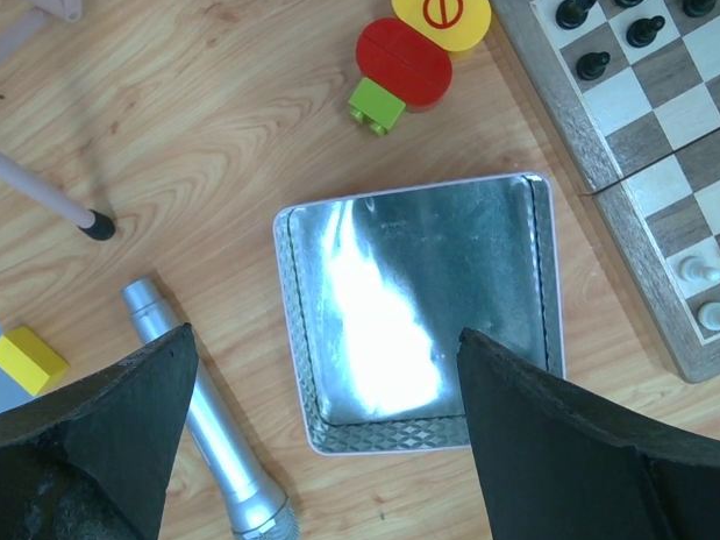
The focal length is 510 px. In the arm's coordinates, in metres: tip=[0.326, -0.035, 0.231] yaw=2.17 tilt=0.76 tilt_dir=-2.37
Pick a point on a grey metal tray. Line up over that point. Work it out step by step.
Grey metal tray: at (413, 263)
Going straight down, the gripper lands at: (375, 262)
Error right in the picture: about 0.027 m
Error up in the picture: about 0.001 m
Picture right, in the arm's axes = (cos(yaw), sin(yaw)) = (cos(2.17), sin(2.17)) = (-0.564, 0.826)
Picture up, in the arm's axes = (-sin(yaw), cos(yaw)) = (-0.826, -0.564)
Move = error right * picture right + error up * picture up = 0.027 * (-0.564, 0.826) + 0.001 * (-0.826, -0.564) = (-0.016, 0.022) m
New position = tip + move = (0.326, -0.035) + (-0.016, 0.022) = (0.310, -0.013) m
Length of the move = sqrt((-0.016)^2 + 0.022^2) = 0.027 m
Already lined up (within 0.02 m)? 0.027 >= 0.02, so no
